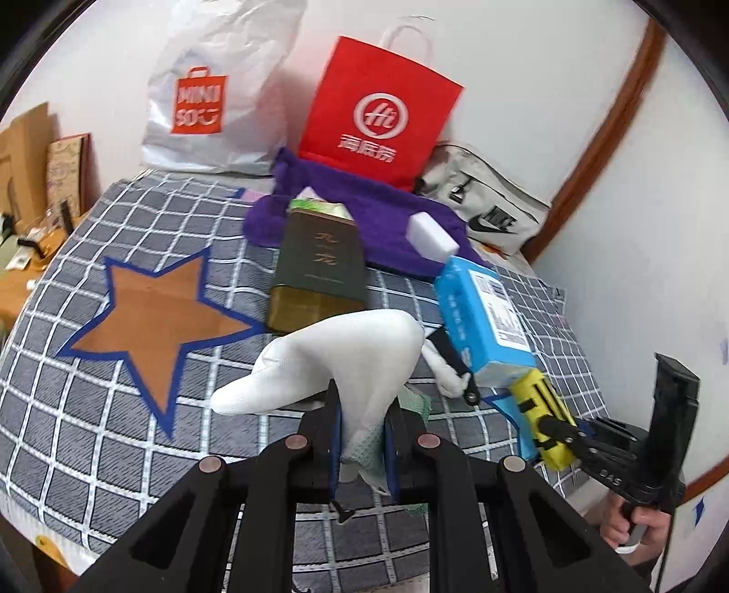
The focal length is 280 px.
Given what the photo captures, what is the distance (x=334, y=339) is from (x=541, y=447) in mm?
253

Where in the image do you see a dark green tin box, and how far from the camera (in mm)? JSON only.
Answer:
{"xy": [318, 269], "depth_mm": 221}

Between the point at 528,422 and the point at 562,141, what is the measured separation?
751mm

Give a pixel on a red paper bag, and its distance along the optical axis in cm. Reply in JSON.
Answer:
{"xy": [378, 109], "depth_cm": 36.5}

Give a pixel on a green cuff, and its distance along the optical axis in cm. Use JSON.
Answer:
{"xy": [367, 450], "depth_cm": 9.8}

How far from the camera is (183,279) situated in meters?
0.234

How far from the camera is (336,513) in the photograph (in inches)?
6.42

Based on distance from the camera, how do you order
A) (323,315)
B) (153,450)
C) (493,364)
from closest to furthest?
1. (153,450)
2. (323,315)
3. (493,364)

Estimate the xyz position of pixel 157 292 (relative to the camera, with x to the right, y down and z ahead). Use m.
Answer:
(-0.190, -0.023, 0.213)

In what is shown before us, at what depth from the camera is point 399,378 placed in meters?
0.105

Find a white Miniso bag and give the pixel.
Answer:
[214,91]

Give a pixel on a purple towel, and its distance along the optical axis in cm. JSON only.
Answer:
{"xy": [373, 218], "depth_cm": 43.6}

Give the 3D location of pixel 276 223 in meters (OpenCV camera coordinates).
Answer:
(-0.093, -0.104, 0.289)

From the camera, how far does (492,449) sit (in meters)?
0.245

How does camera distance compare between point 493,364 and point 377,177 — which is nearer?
point 493,364

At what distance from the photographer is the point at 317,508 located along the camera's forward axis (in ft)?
0.529

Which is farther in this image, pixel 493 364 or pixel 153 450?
pixel 493 364

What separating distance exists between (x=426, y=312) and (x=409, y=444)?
0.276 m

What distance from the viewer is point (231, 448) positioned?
0.545 feet

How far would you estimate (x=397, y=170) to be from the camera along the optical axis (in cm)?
45.8

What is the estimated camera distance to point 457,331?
1.017 feet

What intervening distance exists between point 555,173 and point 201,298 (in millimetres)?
888
